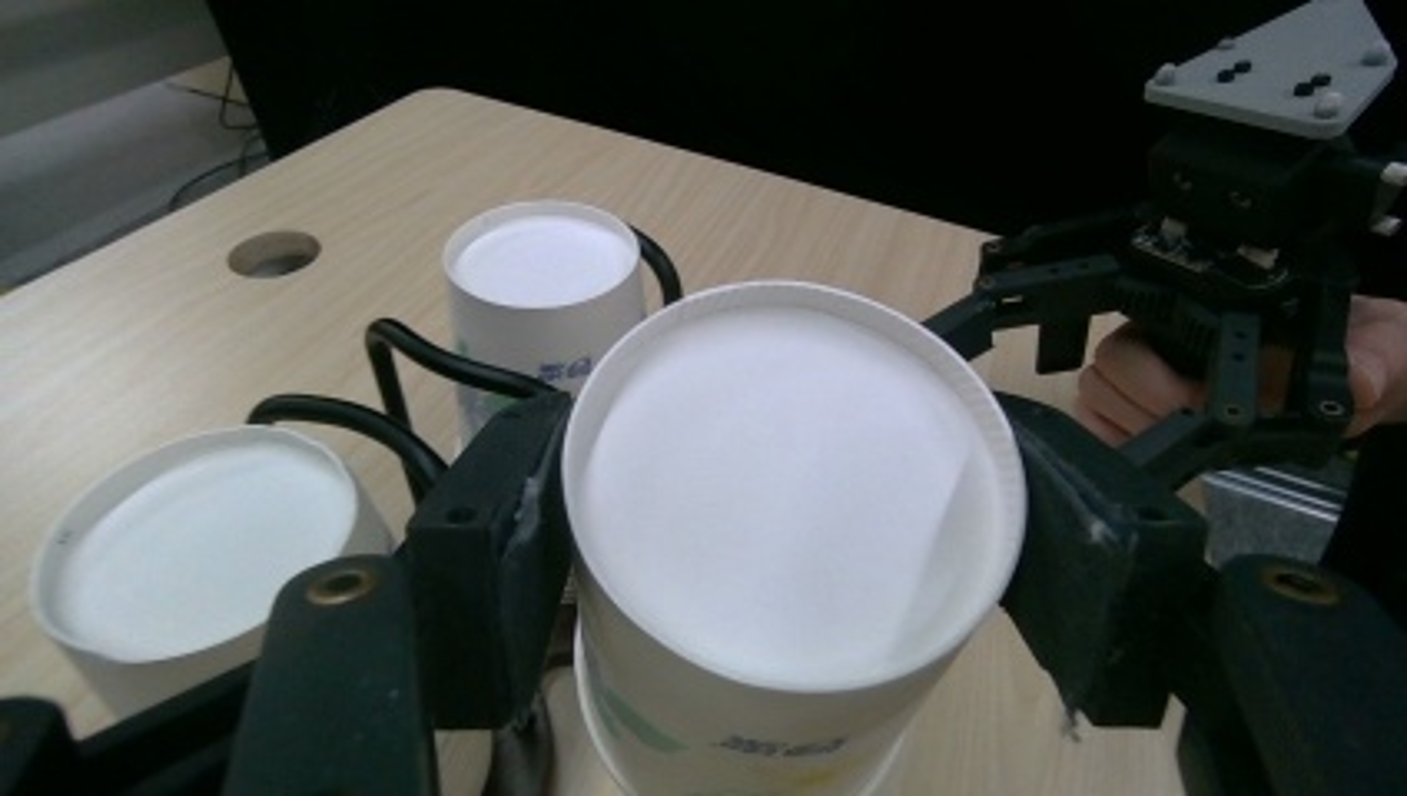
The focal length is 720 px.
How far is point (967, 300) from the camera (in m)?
0.26
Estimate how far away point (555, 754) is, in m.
0.24
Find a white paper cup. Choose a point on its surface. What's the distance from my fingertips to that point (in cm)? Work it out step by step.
Where the fingertips would meet: pixel (765, 445), depth ≈ 11.4 cm
White paper cup: pixel (794, 479), depth ≈ 8.3 cm
Forward = object depth − fingertip depth = 8.3 − 11.4 = -3.1 cm
Right of the fingertips ≈ 0.1 cm
Down from the fingertips ≈ 0.2 cm
Distance = √(forward² + right² + down²) = √((-3.1)² + 0.1² + 0.2²) = 3.1 cm
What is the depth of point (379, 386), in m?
0.21
